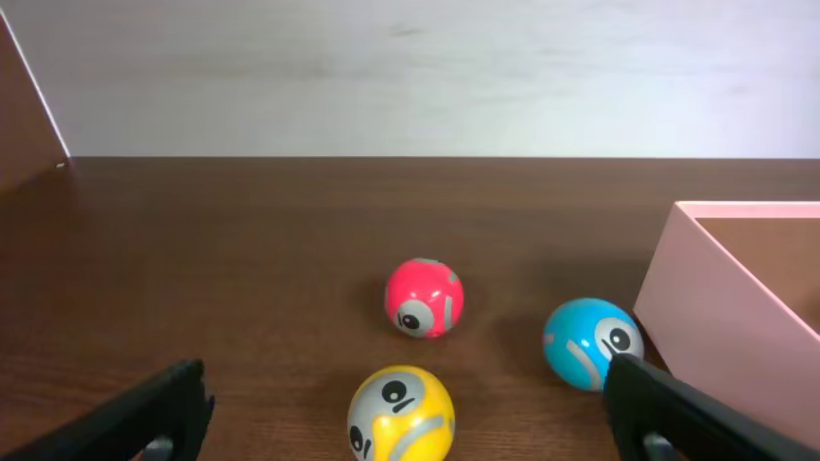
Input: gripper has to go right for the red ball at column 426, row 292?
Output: Yep
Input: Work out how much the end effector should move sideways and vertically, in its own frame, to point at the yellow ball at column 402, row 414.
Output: Left by 0.4 centimeters, down by 9.7 centimeters
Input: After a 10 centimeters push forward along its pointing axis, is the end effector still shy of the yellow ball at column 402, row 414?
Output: Nope
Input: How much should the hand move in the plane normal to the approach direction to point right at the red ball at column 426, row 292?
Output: Right by 1.0 centimeters, down by 9.4 centimeters
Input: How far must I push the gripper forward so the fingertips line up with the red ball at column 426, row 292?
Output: 17.1 centimeters
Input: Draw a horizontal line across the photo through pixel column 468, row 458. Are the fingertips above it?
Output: Yep
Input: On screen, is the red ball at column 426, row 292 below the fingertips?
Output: Nope
